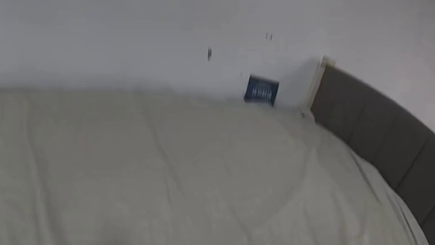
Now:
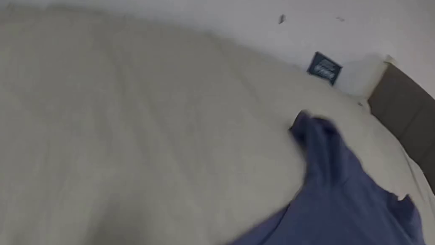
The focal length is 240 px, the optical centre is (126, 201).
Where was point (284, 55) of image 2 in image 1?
[219, 88]
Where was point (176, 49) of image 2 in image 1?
[97, 133]
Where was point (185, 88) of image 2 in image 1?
[97, 197]
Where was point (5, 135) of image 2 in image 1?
out of view
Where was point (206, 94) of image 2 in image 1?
[118, 197]
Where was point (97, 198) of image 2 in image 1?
out of view
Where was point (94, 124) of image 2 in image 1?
out of view
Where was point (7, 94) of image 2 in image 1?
out of view
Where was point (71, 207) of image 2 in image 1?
out of view
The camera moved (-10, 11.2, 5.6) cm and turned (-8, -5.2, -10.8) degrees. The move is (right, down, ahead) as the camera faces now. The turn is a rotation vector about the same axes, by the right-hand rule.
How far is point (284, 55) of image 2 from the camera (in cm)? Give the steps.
Same point in image 1: (219, 88)
Lens distortion: too large to triangulate
Estimated depth ~ 80.2 cm
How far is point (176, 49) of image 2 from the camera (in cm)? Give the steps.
Same point in image 1: (97, 133)
Lens distortion: too large to triangulate
Estimated depth ~ 49.2 cm
